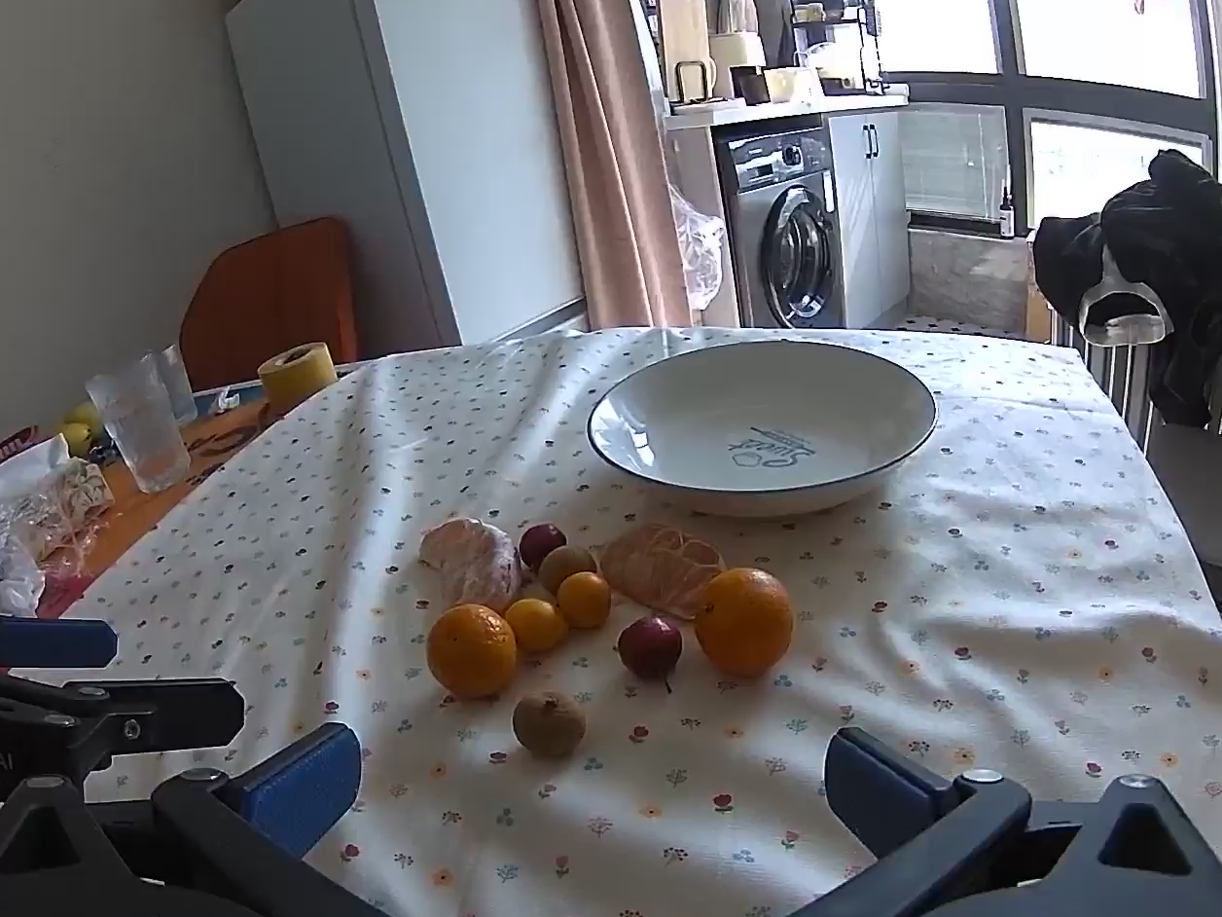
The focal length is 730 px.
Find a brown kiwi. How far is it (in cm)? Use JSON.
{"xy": [548, 721], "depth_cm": 27.1}
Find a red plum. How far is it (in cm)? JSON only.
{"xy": [650, 645], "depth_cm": 29.8}
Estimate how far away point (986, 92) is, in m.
1.996
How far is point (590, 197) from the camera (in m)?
1.305
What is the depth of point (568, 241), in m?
1.336
